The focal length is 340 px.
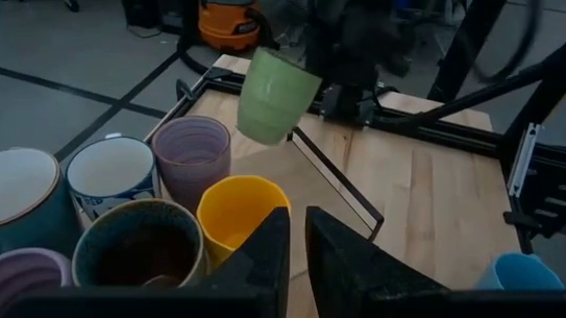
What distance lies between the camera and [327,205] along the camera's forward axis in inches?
17.56

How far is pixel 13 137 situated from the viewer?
2001 millimetres

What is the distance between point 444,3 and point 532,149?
9.933 ft

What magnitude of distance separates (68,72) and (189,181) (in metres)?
2.798

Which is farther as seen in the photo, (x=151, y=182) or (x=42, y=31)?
(x=42, y=31)

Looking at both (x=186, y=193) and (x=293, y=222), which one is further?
(x=293, y=222)

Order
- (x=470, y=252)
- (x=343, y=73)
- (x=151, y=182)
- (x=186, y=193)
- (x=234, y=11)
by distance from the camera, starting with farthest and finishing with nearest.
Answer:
(x=234, y=11)
(x=470, y=252)
(x=343, y=73)
(x=186, y=193)
(x=151, y=182)

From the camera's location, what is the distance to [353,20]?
366mm

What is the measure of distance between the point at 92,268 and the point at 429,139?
759 mm

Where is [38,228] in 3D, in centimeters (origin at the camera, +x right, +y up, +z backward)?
(-21.0, -6.0, -27.8)

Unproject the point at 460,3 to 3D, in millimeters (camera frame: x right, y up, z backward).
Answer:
(1655, 1452, -3227)

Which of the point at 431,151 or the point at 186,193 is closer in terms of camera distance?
the point at 186,193

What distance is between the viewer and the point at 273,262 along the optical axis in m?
0.069

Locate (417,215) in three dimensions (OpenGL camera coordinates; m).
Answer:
(0.255, -0.108, -0.650)

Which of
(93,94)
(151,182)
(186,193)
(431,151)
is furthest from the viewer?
(93,94)

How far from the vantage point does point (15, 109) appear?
2.184m

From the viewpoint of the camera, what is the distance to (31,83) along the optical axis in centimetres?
241.6

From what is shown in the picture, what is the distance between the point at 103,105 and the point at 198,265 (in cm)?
240.5

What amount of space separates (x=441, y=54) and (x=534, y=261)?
3247 millimetres

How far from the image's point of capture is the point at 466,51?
1.876 metres

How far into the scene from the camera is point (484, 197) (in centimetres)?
70.1

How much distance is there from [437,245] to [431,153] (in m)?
0.257

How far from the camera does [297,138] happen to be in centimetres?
53.9
